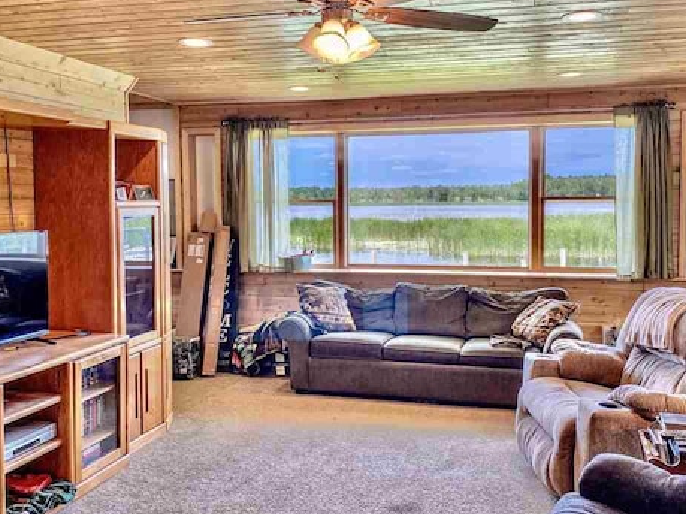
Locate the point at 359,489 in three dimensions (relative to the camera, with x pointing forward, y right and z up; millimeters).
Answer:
(3662, 88, -1246)

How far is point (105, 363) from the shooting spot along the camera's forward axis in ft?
13.0

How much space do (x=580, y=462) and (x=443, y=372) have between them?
2019 millimetres

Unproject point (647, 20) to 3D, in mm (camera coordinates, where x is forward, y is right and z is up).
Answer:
(3554, 1620, 1259)

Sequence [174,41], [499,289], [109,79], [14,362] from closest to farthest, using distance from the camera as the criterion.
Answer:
[14,362] < [174,41] < [109,79] < [499,289]

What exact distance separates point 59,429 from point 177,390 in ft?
7.10

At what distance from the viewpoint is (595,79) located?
5.38m

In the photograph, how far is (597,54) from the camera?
14.4 ft

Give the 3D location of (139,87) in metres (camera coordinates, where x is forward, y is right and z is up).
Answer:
(5.53, -1.67, 1.40)

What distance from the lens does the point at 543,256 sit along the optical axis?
6.07 metres

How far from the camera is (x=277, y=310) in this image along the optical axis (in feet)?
21.7

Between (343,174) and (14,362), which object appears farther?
(343,174)

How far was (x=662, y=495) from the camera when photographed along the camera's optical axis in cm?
224

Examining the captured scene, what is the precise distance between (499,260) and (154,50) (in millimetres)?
3568

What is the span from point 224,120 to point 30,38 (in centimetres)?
274

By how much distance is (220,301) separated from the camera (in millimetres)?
6366

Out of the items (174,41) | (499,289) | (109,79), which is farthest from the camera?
(499,289)

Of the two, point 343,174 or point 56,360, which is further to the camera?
point 343,174

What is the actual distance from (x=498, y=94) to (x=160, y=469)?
4.13 meters

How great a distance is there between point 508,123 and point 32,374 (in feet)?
14.5

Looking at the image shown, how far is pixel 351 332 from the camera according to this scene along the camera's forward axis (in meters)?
5.70

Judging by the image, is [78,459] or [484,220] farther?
[484,220]

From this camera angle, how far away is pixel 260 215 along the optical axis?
646cm
